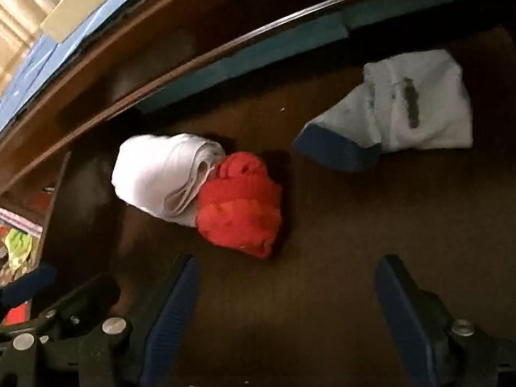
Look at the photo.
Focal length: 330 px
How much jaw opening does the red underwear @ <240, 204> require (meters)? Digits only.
0.058
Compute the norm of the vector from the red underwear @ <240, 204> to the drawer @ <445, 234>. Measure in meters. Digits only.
0.128
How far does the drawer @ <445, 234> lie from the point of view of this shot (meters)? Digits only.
0.183
